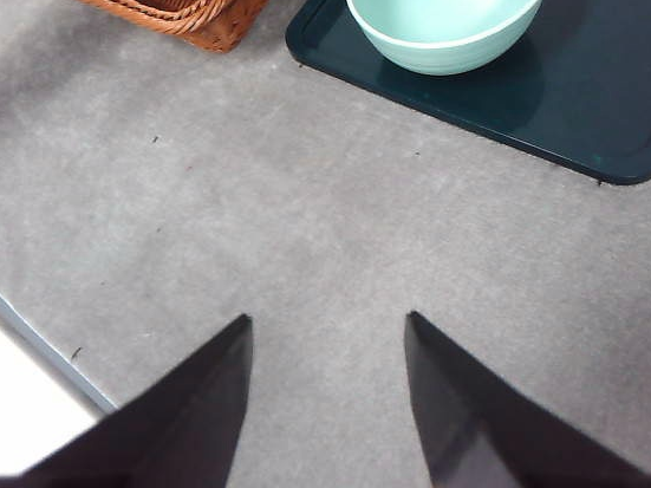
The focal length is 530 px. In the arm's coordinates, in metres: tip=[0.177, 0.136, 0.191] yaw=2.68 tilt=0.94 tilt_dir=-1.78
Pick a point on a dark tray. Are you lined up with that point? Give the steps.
Dark tray: pixel (591, 95)
Going straight down, the gripper lands at: (434, 429)
Offset right in the picture ≈ 0.110 m
Offset up in the picture ≈ 0.179 m
Picture right, in the arm's axes = (cos(yaw), sin(yaw)) = (cos(2.68), sin(2.68)) = (-0.895, 0.445)
Picture up, in the arm's axes = (-sin(yaw), cos(yaw)) = (-0.445, -0.895)
Move = offset right × picture right + offset up × picture up = 0.110 × (-0.895, 0.445) + 0.179 × (-0.445, -0.895) = (-0.178, -0.111) m
New position = tip + move = (0.177, 0.136) + (-0.178, -0.111) = (-0.001, 0.025) m
Length of the move = √((-0.178)² + (-0.111)²) = 0.210 m
Lined up (within 0.02 m)? 0.210 ≥ 0.02, so no
